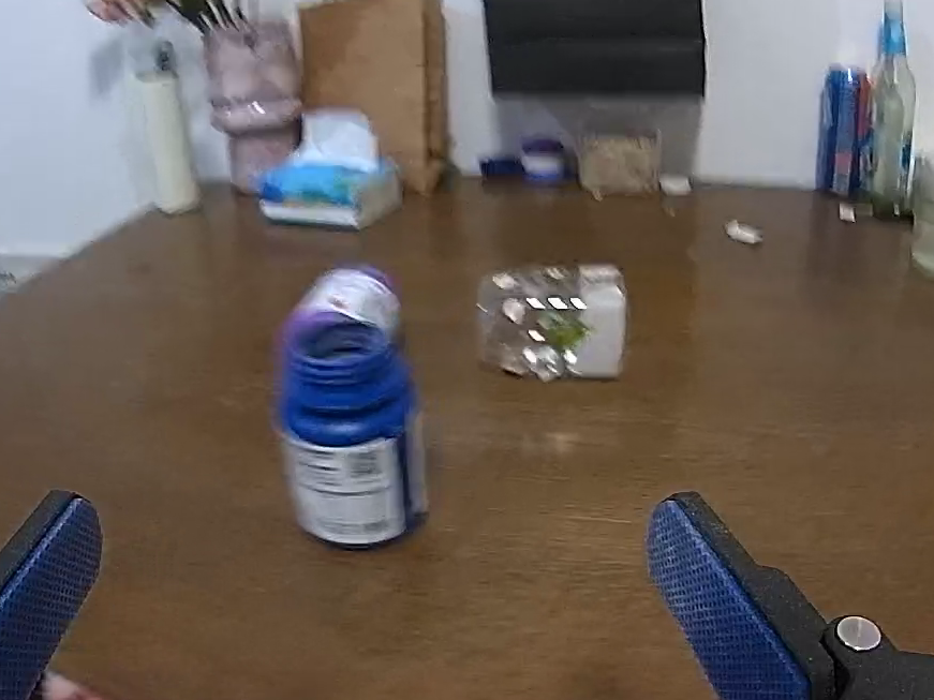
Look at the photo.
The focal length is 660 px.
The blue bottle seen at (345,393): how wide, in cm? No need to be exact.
6 centimetres
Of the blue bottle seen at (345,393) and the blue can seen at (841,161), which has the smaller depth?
The blue bottle
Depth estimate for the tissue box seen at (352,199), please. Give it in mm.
700 millimetres
